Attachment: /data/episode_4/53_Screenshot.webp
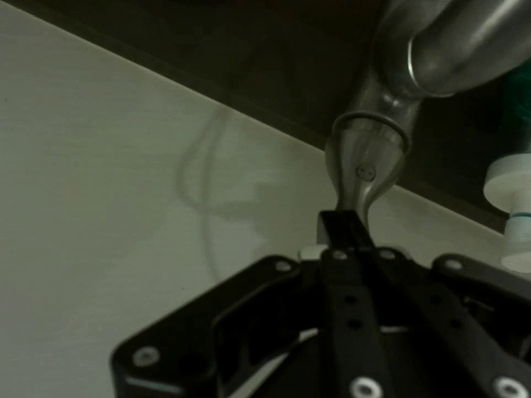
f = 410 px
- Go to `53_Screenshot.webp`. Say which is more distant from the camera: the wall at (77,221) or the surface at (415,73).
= wall at (77,221)
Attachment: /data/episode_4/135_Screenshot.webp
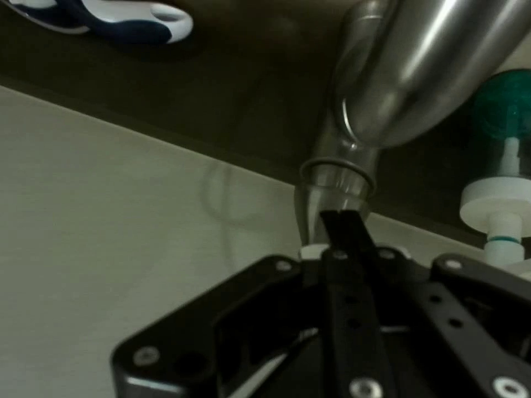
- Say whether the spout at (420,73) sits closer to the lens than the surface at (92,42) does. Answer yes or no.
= yes
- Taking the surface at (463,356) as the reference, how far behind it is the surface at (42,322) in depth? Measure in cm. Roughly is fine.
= 25
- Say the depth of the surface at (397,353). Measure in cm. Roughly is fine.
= 9
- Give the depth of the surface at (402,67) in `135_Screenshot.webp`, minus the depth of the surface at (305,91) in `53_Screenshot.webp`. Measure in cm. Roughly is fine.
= -24
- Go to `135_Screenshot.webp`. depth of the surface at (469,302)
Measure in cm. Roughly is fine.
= 11
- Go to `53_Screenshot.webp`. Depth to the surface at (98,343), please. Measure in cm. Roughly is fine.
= 31
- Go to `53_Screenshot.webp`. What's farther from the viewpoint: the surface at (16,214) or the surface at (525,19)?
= surface at (16,214)
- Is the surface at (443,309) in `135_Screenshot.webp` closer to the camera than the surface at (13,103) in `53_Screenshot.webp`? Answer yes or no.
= yes
